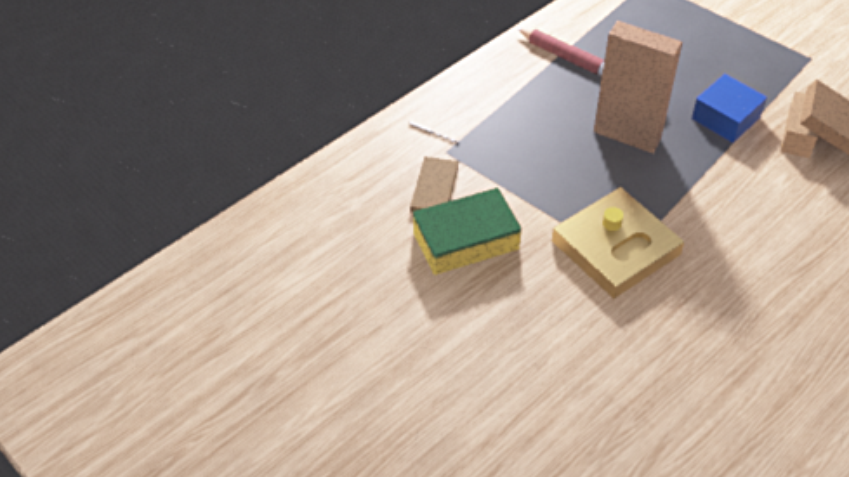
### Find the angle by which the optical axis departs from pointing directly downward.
roughly 40°

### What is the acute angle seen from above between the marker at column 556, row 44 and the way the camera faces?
roughly 52°

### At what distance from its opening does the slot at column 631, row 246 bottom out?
roughly 0.008 metres

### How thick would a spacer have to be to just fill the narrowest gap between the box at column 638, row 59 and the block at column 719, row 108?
roughly 0.052 metres

